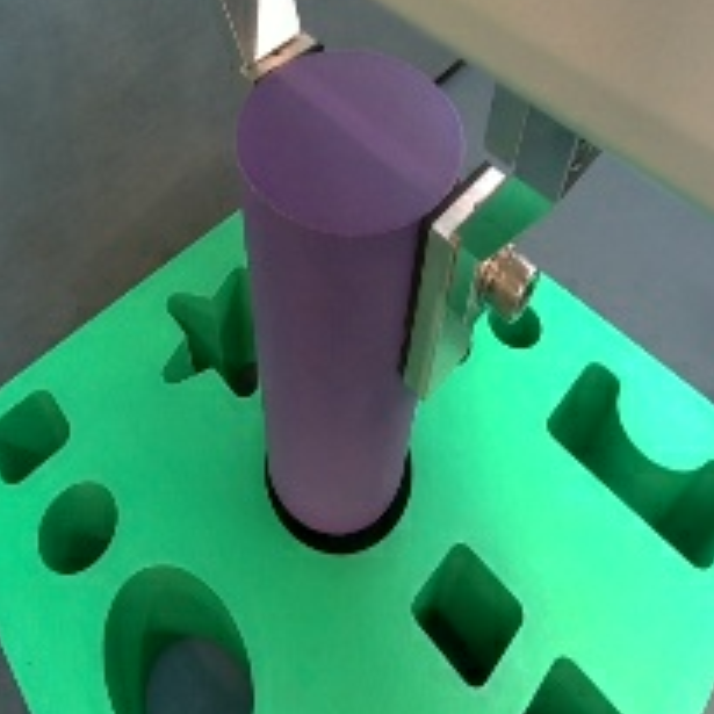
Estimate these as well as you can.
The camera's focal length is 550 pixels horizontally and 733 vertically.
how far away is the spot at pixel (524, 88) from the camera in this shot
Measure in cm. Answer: 7.2
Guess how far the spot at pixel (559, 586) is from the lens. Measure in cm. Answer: 18.0
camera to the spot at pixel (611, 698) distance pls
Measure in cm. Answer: 16.3
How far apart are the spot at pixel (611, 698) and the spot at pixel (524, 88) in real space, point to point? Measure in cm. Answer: 14.7
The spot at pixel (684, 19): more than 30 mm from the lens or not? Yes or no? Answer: yes
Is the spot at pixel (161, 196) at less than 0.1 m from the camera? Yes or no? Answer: no
